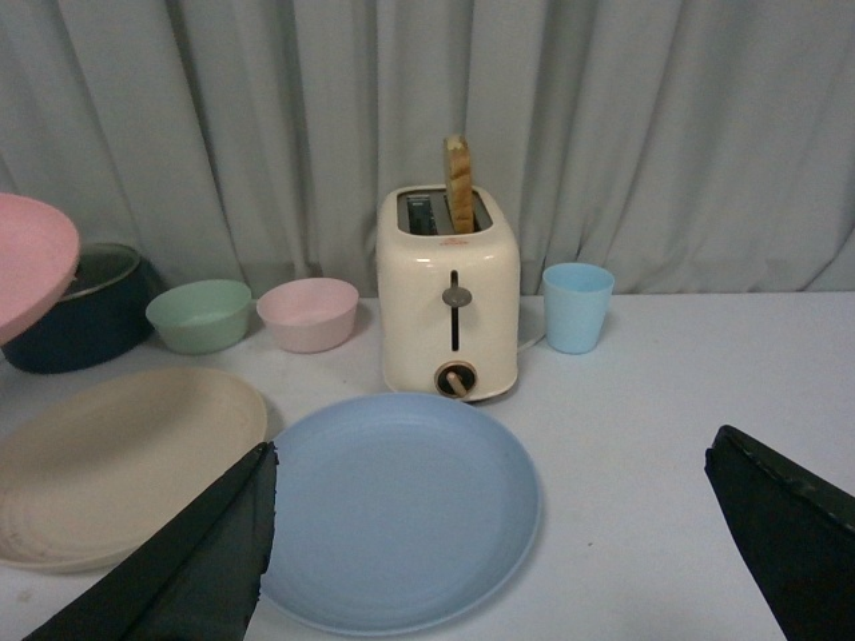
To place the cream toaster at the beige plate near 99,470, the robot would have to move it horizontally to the left in the image.
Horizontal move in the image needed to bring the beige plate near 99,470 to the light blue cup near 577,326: right.
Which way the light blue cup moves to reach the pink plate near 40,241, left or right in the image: left.
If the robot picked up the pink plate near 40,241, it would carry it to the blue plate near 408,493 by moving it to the right in the frame.
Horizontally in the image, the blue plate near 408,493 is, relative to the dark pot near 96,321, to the right.
